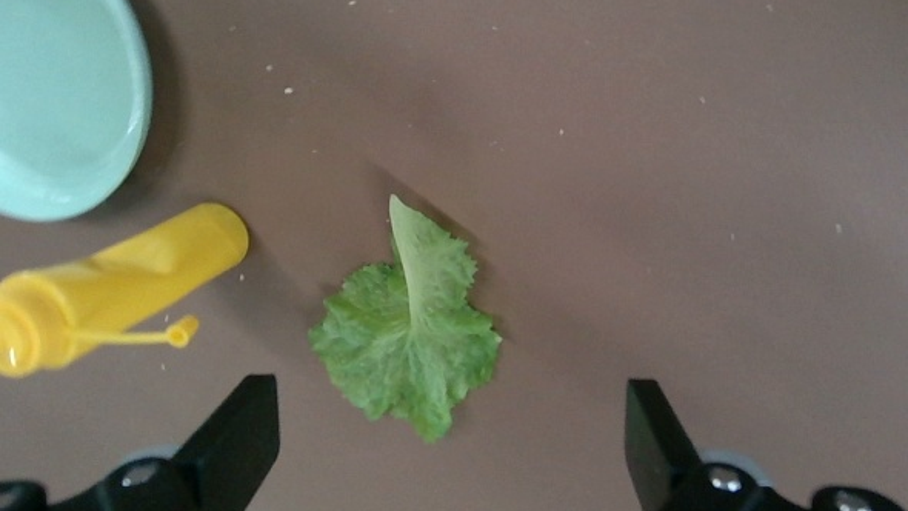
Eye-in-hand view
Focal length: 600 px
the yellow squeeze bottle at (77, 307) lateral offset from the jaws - left by 17.0 cm
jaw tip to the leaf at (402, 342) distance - 22.1 cm
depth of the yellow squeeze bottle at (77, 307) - 25.6 cm
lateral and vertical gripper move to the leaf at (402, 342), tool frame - left by 4.6 cm, down by 7.0 cm
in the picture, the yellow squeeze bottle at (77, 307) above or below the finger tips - above
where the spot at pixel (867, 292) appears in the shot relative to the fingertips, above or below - above
